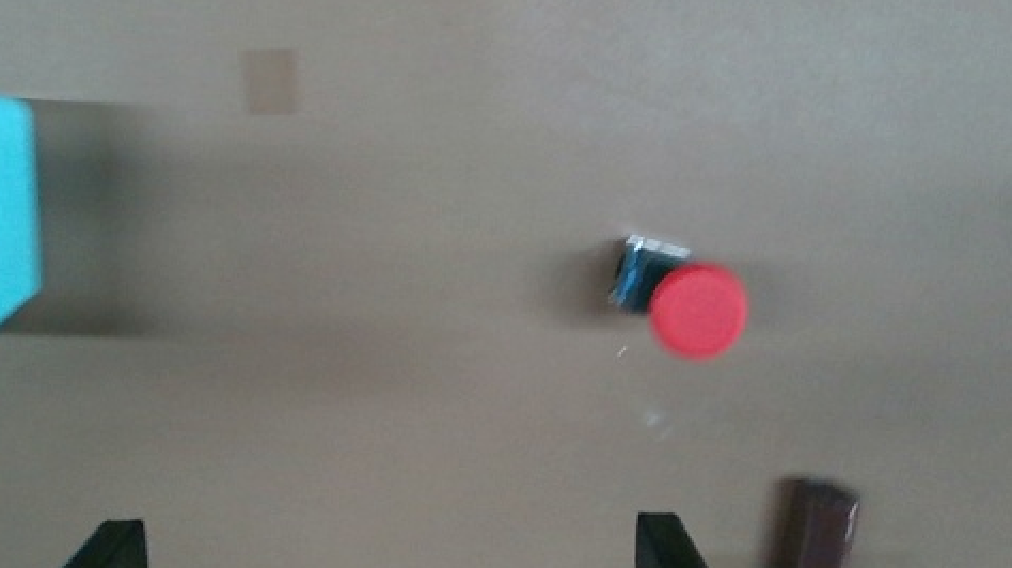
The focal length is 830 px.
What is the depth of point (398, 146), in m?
0.39
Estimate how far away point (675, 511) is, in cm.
42.9
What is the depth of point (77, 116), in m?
0.39
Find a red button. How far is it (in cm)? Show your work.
Pixel: (701, 304)
Edges: (650, 310), (746, 310)
Size in the image = 746 - 650 = 96 px
Actual size ~ 4.0 cm
Distance = focal length * actual size / size in the image = 830 * 4.0 / 96 = 34.6 cm
